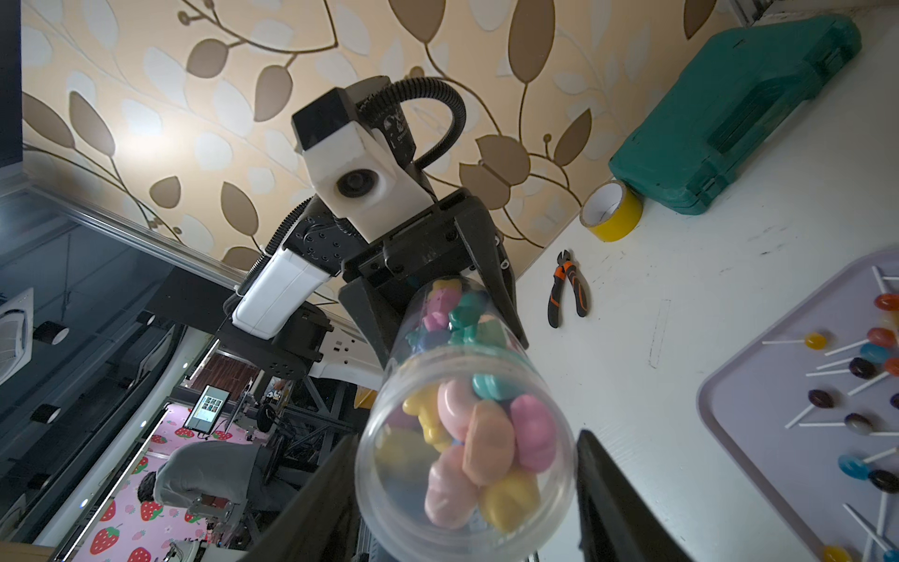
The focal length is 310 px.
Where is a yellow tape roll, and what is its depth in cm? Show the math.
Location: (613, 207)
Endpoints: (591, 193), (631, 230)
Size in the image = √((631 − 591)² + (230 − 193)²) = 54 px
True size ≈ 9.7 cm
Depth = focal length × true size ÷ size in the image = 310 × 9.7 ÷ 54 = 55.7 cm
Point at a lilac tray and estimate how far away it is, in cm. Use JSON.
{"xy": [754, 395], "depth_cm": 30.3}
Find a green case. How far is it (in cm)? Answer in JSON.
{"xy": [756, 69], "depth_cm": 39.8}
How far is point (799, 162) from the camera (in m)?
0.357
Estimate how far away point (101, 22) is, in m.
0.520
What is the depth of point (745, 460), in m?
0.289
